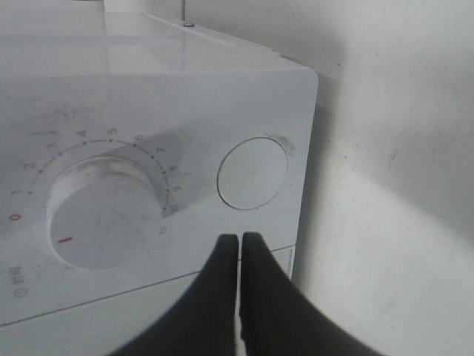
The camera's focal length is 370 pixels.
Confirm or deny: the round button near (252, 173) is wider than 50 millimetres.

No.

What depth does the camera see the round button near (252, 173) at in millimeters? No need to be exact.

The depth is 164 millimetres.

